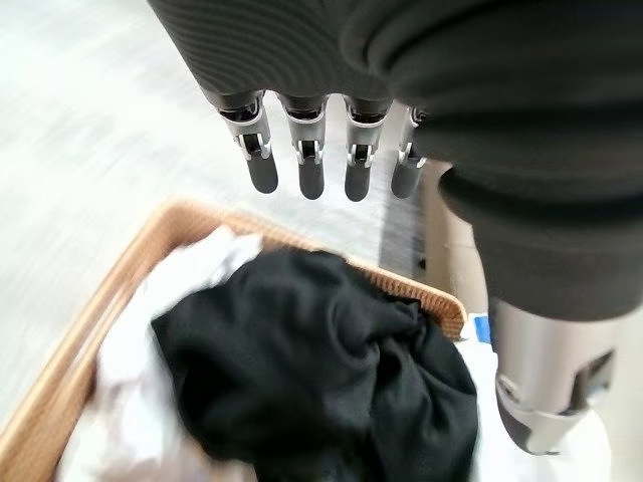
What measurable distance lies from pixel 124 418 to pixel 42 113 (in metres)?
0.722

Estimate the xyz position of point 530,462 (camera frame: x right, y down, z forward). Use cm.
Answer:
(16.8, 17.1, 26.2)

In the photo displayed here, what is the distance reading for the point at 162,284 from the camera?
0.953 feet

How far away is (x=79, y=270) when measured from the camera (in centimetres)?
48.7

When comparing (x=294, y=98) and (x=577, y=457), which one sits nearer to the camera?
(x=294, y=98)

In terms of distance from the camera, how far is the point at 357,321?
0.279m

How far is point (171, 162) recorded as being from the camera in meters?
0.693

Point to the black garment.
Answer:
(323,372)

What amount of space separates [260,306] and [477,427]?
0.236m

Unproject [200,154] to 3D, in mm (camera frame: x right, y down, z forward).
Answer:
(-306, -246, 742)

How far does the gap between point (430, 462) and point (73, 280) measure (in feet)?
1.761

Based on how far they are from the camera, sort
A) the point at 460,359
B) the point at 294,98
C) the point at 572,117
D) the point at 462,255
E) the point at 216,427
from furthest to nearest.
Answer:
the point at 462,255 > the point at 460,359 > the point at 216,427 > the point at 294,98 > the point at 572,117

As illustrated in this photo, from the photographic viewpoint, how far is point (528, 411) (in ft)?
0.325

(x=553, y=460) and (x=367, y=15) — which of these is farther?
(x=553, y=460)

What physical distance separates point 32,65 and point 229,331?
2.949 ft

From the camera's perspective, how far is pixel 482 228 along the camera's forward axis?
6.3cm

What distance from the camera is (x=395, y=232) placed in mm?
832

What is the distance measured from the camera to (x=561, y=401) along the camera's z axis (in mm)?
91
